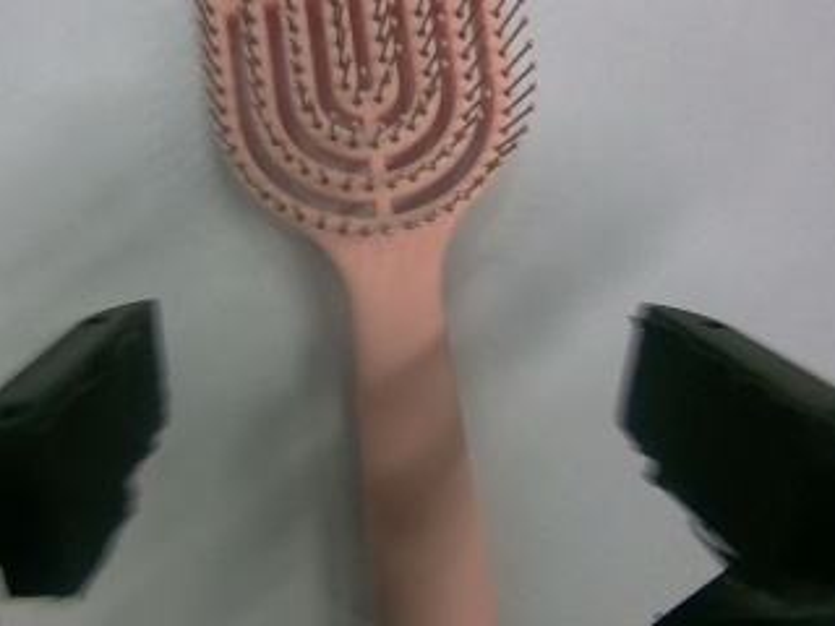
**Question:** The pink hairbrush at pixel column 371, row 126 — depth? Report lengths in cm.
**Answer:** 12.6

